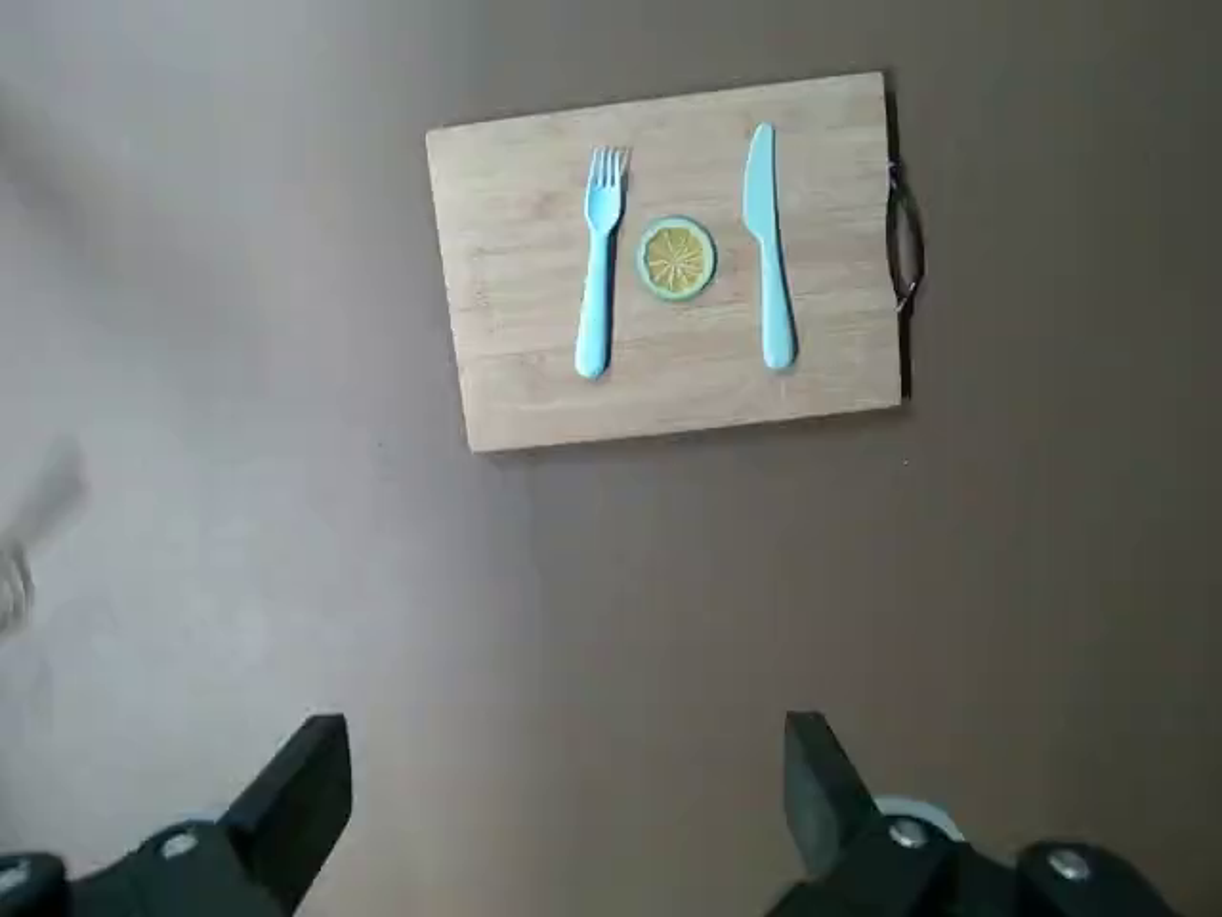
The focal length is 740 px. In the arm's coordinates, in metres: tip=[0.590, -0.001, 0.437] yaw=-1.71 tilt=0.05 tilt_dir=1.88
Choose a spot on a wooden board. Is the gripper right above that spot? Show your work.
Wooden board: pixel (690, 371)
Going straight down, the gripper lands at: (630, 454)
Offset right in the image ≈ 0.047 m
Offset up in the image ≈ 0.064 m
Image right, in the arm's axes = (cos(yaw), sin(yaw)) = (cos(-1.71), sin(-1.71)) = (-0.139, -0.990)
Image up, in the arm's axes = (-sin(yaw), cos(yaw)) = (0.990, -0.139)
Move = offset right × image right + offset up × image up = 0.047 × (-0.139, -0.990) + 0.064 × (0.990, -0.139) = (0.057, -0.055) m
Target = tip + move = (0.590, -0.001) + (0.057, -0.055) = (0.647, -0.056) m
Length of the move = √(0.057² + (-0.055)²) = 0.079 m
Lined up (within 0.02 m)? 0.079 ≥ 0.02, so no
